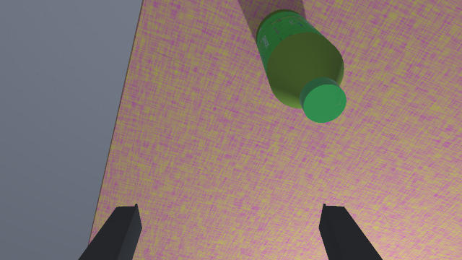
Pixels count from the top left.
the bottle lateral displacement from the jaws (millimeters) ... right by 55
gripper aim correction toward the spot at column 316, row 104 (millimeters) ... right by 60 and up by 2
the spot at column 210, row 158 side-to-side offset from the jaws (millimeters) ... left by 30
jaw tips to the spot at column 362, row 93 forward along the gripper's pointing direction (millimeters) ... 290
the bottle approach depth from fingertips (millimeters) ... 135
